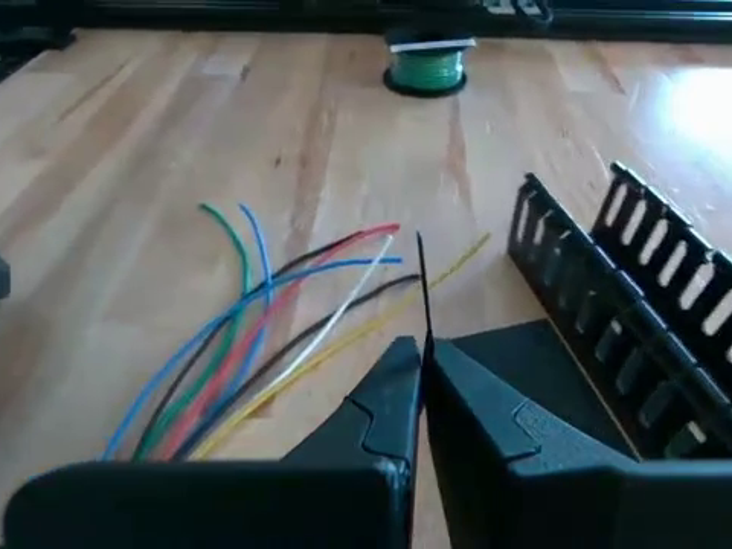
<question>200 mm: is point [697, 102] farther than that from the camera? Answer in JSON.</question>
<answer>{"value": true}</answer>
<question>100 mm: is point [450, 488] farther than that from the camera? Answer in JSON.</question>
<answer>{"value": false}</answer>
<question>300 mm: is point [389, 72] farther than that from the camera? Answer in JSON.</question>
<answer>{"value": true}</answer>
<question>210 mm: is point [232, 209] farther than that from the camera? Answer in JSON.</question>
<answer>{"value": true}</answer>
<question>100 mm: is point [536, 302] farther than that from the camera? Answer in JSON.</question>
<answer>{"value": true}</answer>
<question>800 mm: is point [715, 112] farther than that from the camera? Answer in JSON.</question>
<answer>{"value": false}</answer>
